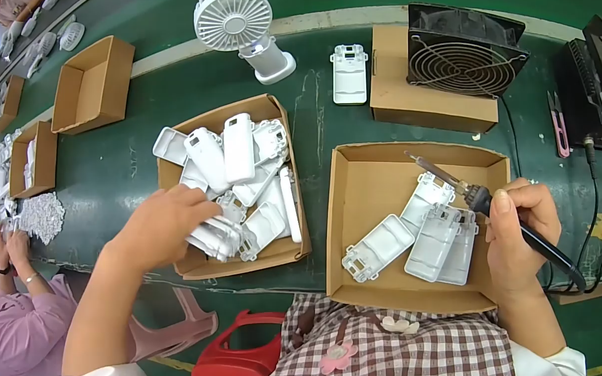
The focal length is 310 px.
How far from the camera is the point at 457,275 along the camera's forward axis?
344mm

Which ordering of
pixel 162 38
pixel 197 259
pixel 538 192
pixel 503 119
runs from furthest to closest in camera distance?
pixel 162 38 → pixel 197 259 → pixel 503 119 → pixel 538 192

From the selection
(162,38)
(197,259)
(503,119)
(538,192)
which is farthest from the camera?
(162,38)

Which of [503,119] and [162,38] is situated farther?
[162,38]

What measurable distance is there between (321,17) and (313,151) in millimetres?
230

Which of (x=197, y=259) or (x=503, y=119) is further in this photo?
(x=197, y=259)

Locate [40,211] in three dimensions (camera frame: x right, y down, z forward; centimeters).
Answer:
(-67.0, 3.4, 58.0)

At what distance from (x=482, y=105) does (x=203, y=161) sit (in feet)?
1.238

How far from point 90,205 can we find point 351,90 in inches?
22.17

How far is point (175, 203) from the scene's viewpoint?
348 mm

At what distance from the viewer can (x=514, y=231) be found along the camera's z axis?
0.201 m

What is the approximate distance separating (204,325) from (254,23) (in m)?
1.182

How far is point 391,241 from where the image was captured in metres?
0.369

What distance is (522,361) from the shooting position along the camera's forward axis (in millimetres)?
196

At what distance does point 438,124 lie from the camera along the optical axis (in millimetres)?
375

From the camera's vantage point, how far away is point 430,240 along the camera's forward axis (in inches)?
14.08

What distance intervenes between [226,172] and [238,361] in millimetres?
625

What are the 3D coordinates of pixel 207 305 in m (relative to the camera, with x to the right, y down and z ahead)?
(-0.398, 0.486, 1.186)

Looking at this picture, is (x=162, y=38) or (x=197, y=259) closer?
(x=197, y=259)

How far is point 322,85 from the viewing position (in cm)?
43.8

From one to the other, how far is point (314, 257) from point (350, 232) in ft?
0.202

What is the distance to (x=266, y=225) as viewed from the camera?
1.312ft

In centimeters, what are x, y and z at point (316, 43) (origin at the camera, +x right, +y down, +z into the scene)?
(2.4, -22.9, 44.6)
